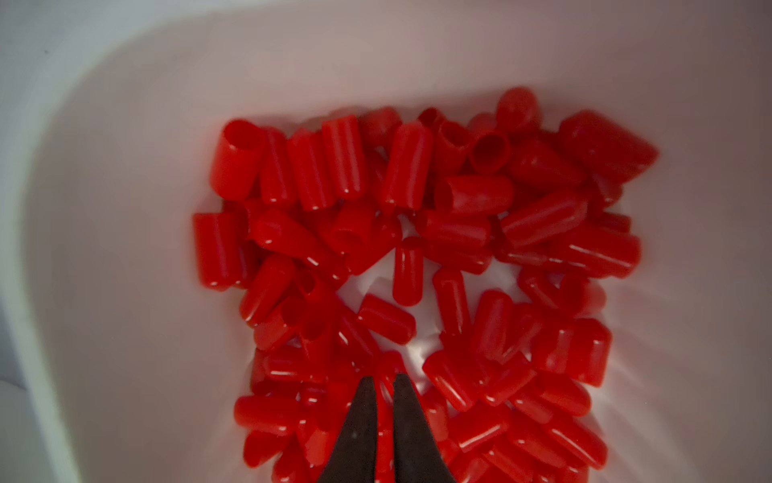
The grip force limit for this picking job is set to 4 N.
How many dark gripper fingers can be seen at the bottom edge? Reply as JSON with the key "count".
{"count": 2}
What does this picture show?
Many glossy red tube-like pieces lie piled in a white bin, with dark gripper tips reaching in from the bottom.
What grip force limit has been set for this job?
4 N
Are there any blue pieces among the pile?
No, no blue pieces are visible.
